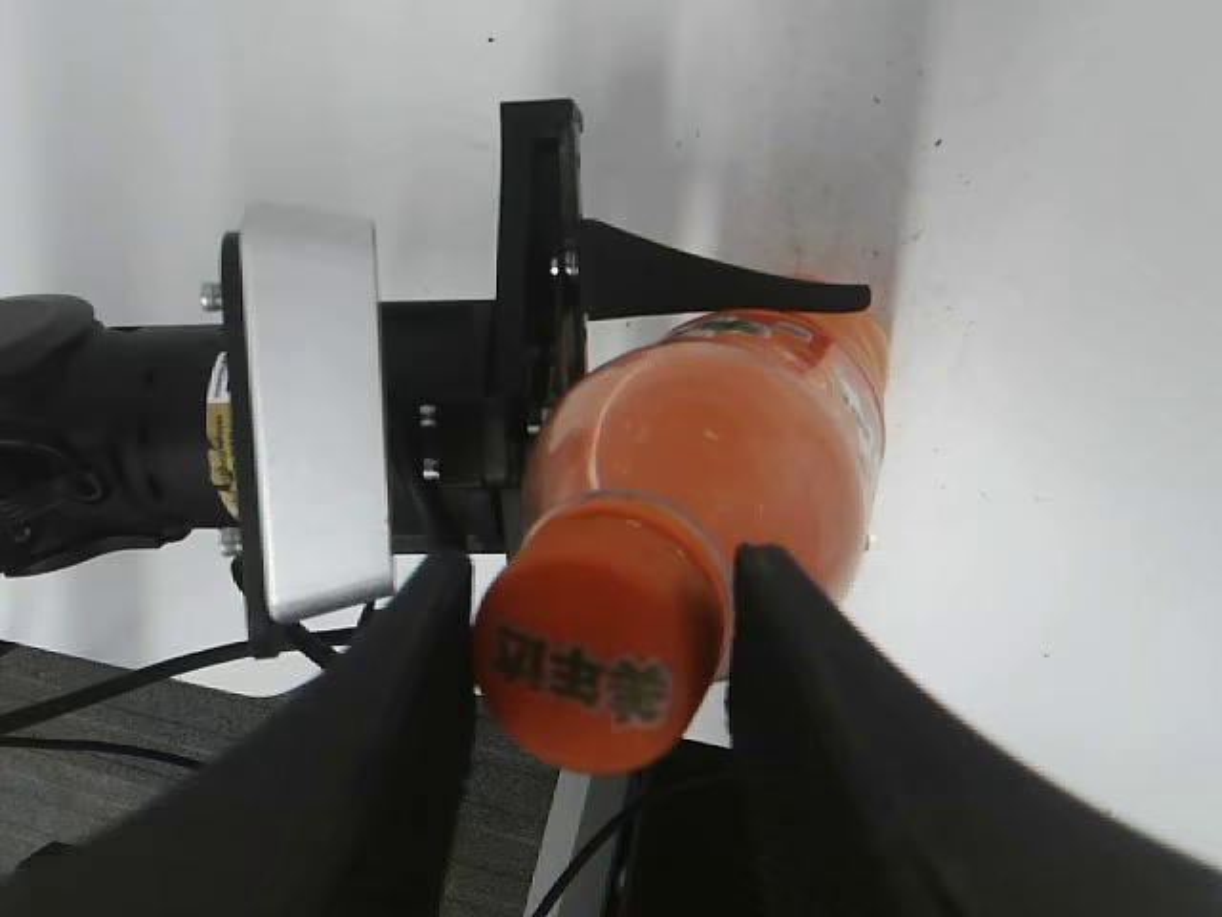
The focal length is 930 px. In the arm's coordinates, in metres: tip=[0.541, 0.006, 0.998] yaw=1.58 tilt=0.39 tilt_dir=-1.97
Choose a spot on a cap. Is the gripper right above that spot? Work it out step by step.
Cap: at (602, 660)
Where the gripper would land: (606, 620)
Gap right in the picture: about 0.005 m
Gap up in the picture: about 0.003 m
Picture right, in the arm's axes = (cos(yaw), sin(yaw)) = (cos(1.58), sin(1.58)) = (-0.009, 1.000)
Picture up, in the arm's axes = (-sin(yaw), cos(yaw)) = (-1.000, -0.009)
Move = gap right * picture right + gap up * picture up = 0.005 * (-0.009, 1.000) + 0.003 * (-1.000, -0.009) = (-0.003, 0.005) m
New position = tip + move = (0.541, 0.006) + (-0.003, 0.005) = (0.538, 0.011) m
Length of the move = sqrt((-0.003)^2 + 0.005^2) = 0.006 m
Lined up (within 0.02 m)? 0.006 < 0.02, so yes
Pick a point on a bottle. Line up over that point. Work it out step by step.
Bottle: at (745, 423)
Where the gripper would land: (606, 620)
Gap right in the picture: about 0.011 m
Gap up in the picture: about 0.019 m
Picture right, in the arm's axes = (cos(yaw), sin(yaw)) = (cos(1.58), sin(1.58)) = (-0.009, 1.000)
Picture up, in the arm's axes = (-sin(yaw), cos(yaw)) = (-1.000, -0.009)
Move = gap right * picture right + gap up * picture up = 0.011 * (-0.009, 1.000) + 0.019 * (-1.000, -0.009) = (-0.019, 0.011) m
New position = tip + move = (0.541, 0.006) + (-0.019, 0.011) = (0.522, 0.017) m
Length of the move = sqrt((-0.019)^2 + 0.011^2) = 0.022 m
Already lined up (within 0.02 m)? 0.022 >= 0.02, so no
